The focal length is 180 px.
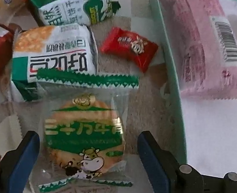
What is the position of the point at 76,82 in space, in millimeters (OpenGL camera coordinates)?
(-26, 8, -106)

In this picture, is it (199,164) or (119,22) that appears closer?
(199,164)

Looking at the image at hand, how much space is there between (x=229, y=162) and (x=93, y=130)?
119 mm

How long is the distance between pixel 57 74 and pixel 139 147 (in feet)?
0.233

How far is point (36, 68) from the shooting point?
0.360ft

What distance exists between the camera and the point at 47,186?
4.26 inches

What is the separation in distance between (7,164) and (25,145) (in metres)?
0.019

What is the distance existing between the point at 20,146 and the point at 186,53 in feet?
0.404

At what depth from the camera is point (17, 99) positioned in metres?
0.118

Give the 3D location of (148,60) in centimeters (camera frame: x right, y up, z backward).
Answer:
(2.5, 2.8, -13.8)

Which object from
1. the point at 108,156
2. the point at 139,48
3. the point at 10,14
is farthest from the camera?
the point at 10,14

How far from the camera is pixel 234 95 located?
11.4cm

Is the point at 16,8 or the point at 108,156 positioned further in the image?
the point at 16,8

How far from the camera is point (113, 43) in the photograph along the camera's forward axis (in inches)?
5.56

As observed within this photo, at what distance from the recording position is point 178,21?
0.125 m

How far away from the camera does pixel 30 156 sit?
0.090m

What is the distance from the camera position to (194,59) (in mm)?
114

